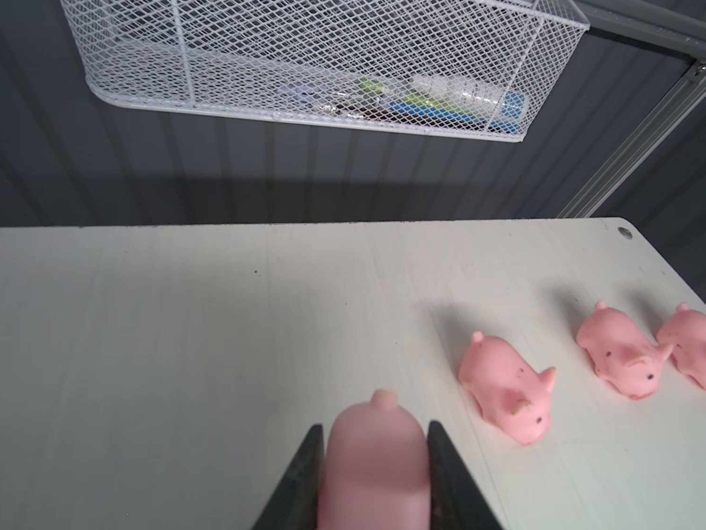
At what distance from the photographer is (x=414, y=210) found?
581mm

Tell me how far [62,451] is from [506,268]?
0.238 meters

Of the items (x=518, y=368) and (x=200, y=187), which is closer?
(x=518, y=368)

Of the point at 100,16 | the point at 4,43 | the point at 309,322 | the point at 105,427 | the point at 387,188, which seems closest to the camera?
the point at 105,427

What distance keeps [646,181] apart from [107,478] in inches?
31.76

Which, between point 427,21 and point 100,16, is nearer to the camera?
point 100,16

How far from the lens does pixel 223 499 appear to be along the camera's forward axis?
12.0 cm

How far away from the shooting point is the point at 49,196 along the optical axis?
1.371 feet

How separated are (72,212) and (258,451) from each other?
18.59 inches

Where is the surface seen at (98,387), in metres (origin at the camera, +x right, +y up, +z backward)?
(-0.100, -0.045, -0.134)

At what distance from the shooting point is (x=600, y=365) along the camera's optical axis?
0.173 m

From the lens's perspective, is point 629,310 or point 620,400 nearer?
point 620,400

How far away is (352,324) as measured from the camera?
17.0 centimetres

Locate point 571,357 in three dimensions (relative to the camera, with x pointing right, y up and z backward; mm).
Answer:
(131, -52, -181)

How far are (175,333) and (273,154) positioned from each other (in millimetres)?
331

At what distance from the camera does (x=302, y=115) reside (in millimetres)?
263

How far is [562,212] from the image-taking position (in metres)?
0.690

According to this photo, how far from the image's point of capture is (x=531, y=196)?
2.044 feet

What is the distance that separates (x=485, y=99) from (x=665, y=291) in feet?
0.707

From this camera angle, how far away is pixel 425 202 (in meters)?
0.569

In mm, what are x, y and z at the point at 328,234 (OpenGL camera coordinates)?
(-15, 19, -204)

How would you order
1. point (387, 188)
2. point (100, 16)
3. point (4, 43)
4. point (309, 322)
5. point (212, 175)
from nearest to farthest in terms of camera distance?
point (309, 322) → point (100, 16) → point (4, 43) → point (212, 175) → point (387, 188)

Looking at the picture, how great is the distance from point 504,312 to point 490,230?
0.225 feet
